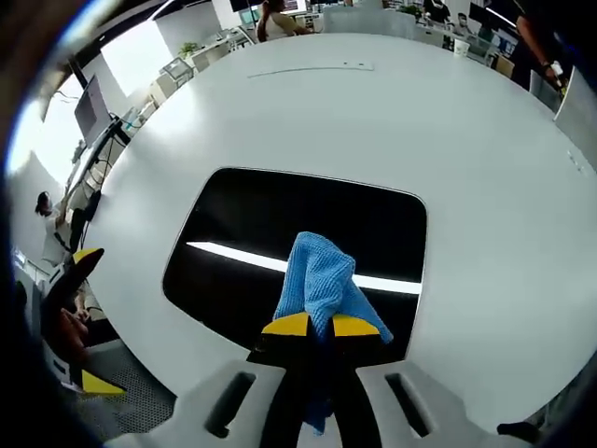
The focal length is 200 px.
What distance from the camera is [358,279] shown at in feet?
0.444

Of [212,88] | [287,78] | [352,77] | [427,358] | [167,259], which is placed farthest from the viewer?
[212,88]

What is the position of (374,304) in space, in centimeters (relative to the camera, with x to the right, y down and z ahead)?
(4.6, 5.5, 12.5)

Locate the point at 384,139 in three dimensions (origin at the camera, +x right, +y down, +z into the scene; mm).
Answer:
(87, -101, 199)

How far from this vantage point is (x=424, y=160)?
0.586 ft

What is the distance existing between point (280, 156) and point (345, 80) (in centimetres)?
22.8

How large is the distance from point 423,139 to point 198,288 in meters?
0.294

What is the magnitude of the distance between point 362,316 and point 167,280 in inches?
7.42

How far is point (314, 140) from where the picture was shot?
21.2 centimetres

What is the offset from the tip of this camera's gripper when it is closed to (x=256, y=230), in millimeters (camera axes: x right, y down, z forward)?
(-57, -53, 40)

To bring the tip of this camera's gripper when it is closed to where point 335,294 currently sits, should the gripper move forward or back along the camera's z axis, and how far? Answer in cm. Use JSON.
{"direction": "back", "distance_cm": 2.6}

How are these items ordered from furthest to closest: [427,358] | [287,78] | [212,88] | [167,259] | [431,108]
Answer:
1. [212,88]
2. [287,78]
3. [431,108]
4. [167,259]
5. [427,358]

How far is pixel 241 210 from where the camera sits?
0.587 feet

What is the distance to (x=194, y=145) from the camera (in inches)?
10.35

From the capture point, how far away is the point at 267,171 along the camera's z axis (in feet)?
0.638

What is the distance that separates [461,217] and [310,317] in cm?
16.2

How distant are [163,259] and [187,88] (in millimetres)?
713

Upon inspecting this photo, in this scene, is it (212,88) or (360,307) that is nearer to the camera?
(360,307)

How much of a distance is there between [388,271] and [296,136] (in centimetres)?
18.2

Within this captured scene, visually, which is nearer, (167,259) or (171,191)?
(167,259)

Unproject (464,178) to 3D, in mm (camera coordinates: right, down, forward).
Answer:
(170, -53, 162)

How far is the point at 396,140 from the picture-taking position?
7.71 inches

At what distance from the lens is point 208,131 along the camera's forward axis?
273 millimetres

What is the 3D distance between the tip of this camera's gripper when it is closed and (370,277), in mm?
39

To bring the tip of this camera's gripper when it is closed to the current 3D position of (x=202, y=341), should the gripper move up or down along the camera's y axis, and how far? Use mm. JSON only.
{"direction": "down", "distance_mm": 46}

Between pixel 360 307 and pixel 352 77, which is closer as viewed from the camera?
pixel 360 307

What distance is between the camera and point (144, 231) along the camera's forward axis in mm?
204
